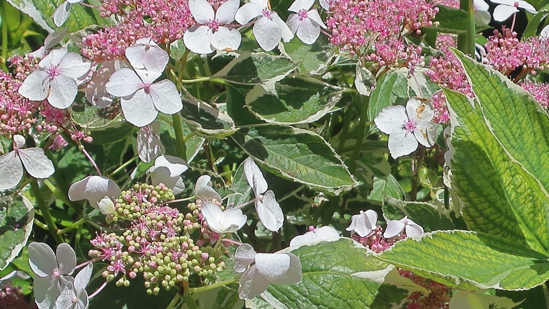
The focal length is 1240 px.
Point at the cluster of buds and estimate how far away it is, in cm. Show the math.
Position in the image: (157, 241)
Edge pixels: (99, 233), (224, 262)
Apparent size = sqrt((224 - 99)^2 + (262 - 233)^2) = 128 px
True size: about 6.1 cm
Distance from the camera = focal length * true size / apparent size = 1240 * 6.1 / 128 = 59.1 cm
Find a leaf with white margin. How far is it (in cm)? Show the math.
Position in the image: (333, 290)
Edge pixels: (246, 304), (393, 278)
Apparent size = sqrt((393 - 246)^2 + (304 - 278)^2) = 149 px
True size: about 7.6 cm
Distance from the camera = focal length * true size / apparent size = 1240 * 7.6 / 149 = 63.2 cm
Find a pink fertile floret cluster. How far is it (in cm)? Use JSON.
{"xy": [148, 10], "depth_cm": 62.4}
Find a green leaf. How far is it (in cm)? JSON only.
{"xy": [471, 260], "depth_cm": 59.2}
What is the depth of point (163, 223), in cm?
59.2
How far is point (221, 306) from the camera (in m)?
0.676
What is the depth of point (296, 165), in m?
0.679
